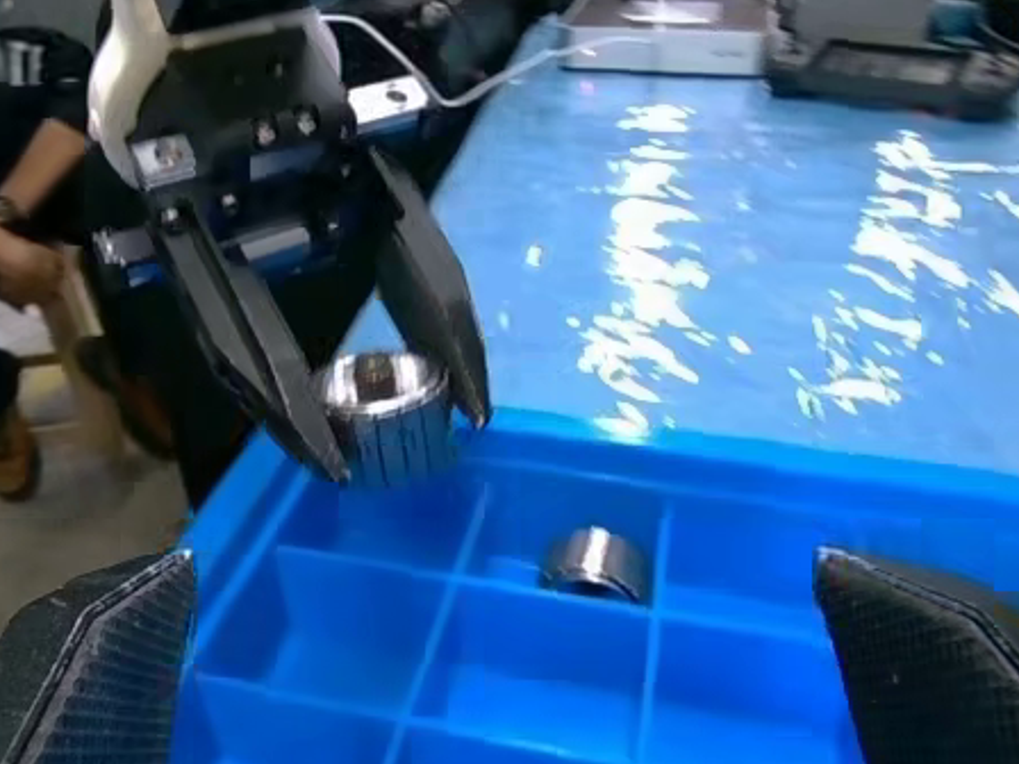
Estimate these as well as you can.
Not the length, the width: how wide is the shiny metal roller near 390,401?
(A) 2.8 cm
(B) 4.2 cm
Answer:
A
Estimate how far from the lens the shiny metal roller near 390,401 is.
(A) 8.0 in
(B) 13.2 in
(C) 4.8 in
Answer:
A
